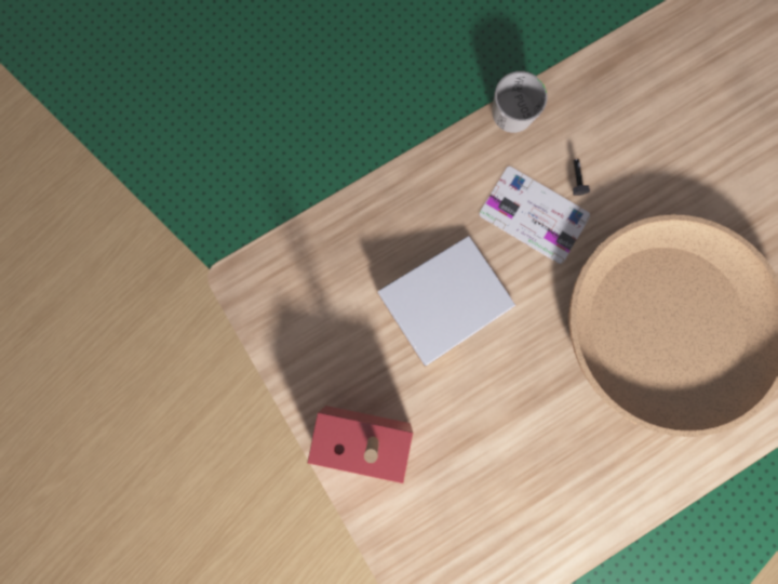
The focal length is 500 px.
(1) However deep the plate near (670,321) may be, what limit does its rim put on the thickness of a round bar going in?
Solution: roughly 0.175 meters
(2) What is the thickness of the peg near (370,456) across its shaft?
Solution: roughly 0.009 meters
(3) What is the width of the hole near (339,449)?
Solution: roughly 0.008 meters
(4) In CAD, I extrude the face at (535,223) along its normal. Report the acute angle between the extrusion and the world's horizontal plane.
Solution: roughly 90 degrees
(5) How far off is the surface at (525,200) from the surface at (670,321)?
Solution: roughly 0.163 meters
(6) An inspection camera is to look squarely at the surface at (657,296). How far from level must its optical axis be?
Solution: roughly 90 degrees
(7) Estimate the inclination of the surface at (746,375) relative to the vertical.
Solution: roughly 63 degrees
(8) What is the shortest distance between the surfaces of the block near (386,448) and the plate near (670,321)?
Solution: roughly 0.148 meters
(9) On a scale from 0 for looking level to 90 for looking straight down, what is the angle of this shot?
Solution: roughly 83 degrees
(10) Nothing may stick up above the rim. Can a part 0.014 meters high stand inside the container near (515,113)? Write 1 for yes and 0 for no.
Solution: 1
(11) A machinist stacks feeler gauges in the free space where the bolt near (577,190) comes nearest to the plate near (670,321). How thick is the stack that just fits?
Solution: roughly 0.043 meters
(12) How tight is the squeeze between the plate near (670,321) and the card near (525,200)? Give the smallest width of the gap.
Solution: roughly 0.019 meters
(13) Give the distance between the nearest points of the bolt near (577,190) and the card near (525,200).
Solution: roughly 0.006 meters
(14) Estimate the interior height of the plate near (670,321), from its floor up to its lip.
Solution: roughly 0.019 meters
